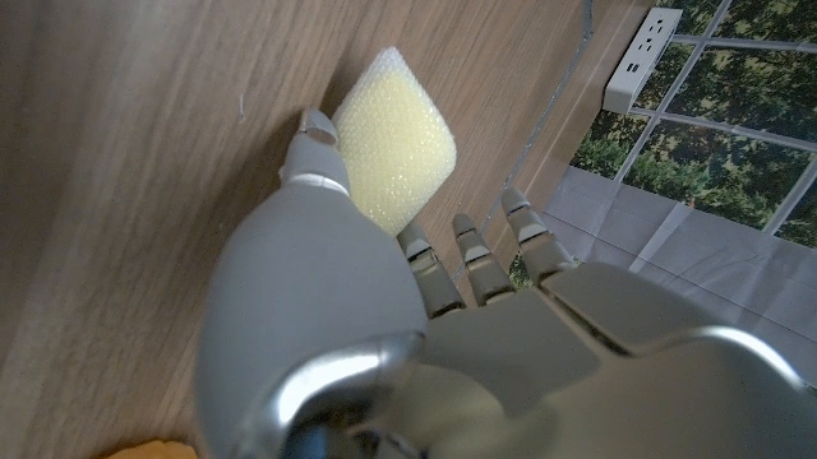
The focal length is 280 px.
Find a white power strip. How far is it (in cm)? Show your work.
Location: (651, 40)
Opposite edges: (627, 50), (654, 66)
Apparent span = sqrt((654 - 627)^2 + (66 - 50)^2) = 31 px
Physical span: about 5.0 cm
Distance = focal length * physical span / apparent span = 280 * 5.0 / 31 = 45.2 cm
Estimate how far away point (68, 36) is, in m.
0.08
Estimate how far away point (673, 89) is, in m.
0.52
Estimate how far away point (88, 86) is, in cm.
8.5
